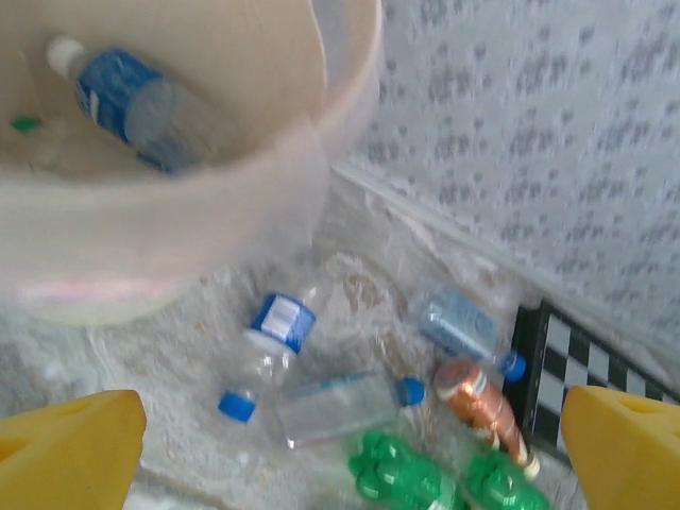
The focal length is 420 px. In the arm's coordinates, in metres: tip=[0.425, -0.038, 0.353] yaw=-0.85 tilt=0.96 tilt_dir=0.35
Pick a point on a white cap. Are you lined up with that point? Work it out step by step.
White cap: pixel (65, 48)
Spot straight below the gripper: (176, 433)
Gap right in the image ~ -0.141 m
Gap up in the image ~ 0.278 m
Image right, in the arm's axes = (cos(yaw), sin(yaw)) = (cos(-0.85), sin(-0.85)) = (0.660, -0.751)
Image up, in the arm's axes = (-sin(yaw), cos(yaw)) = (0.751, 0.660)
Move = gap right * image right + gap up * image up = -0.141 * (0.660, -0.751) + 0.278 * (0.751, 0.660) = (0.116, 0.289) m
Target = tip + move = (0.425, -0.038) + (0.116, 0.289) = (0.541, 0.251) m
Length of the move = sqrt(0.116**2 + 0.289**2) = 0.311 m
Lined up (within 0.02 m)? 0.311 >= 0.02, so no
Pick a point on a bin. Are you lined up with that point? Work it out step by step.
Bin: pixel (98, 252)
Spot straight below the gripper: (176, 433)
Gap right in the image ~ -0.061 m
Gap up in the image ~ 0.048 m
Image right, in the arm's axes = (cos(yaw), sin(yaw)) = (cos(-0.85), sin(-0.85)) = (0.660, -0.751)
Image up, in the arm's axes = (-sin(yaw), cos(yaw)) = (0.751, 0.660)
Move = gap right * image right + gap up * image up = -0.061 * (0.660, -0.751) + 0.048 * (0.751, 0.660) = (-0.004, 0.077) m
Target = tip + move = (0.425, -0.038) + (-0.004, 0.077) = (0.421, 0.039) m
Length of the move = sqrt((-0.004)**2 + 0.077**2) = 0.077 m
Lined up (within 0.02 m)? 0.077 >= 0.02, so no
